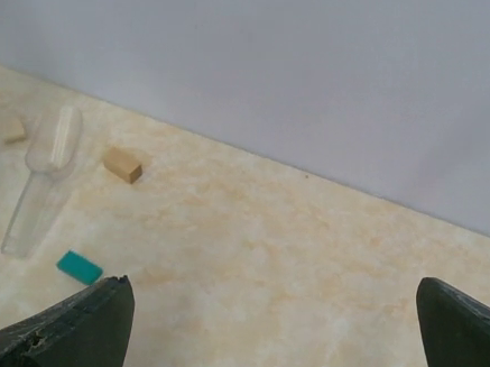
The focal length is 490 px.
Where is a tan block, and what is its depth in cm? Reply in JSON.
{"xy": [123, 165], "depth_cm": 68.0}
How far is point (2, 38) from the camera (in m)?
0.738
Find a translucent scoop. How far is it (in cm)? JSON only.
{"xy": [51, 154], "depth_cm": 66.7}
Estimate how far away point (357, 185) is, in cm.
75.1
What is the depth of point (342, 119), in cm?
66.0
